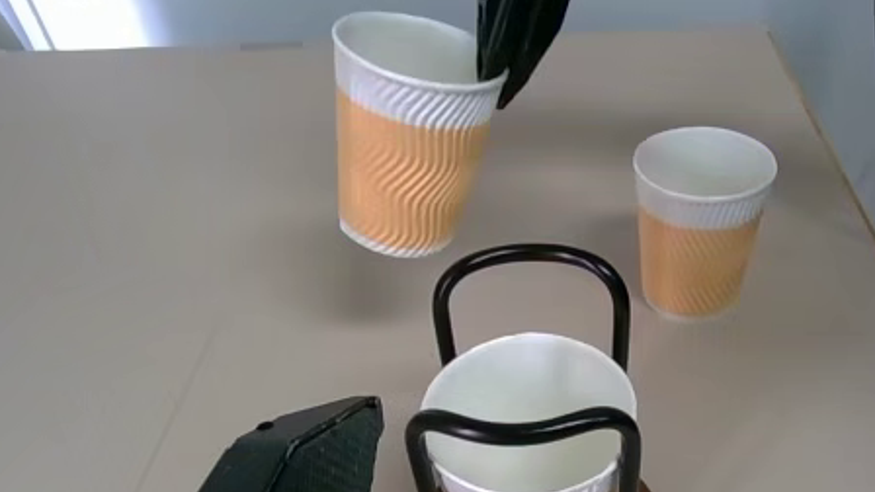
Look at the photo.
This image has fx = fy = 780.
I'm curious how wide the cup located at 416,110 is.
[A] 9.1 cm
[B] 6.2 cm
[B] 6.2 cm
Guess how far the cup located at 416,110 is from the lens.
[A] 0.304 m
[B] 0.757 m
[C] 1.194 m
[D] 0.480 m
[A] 0.304 m
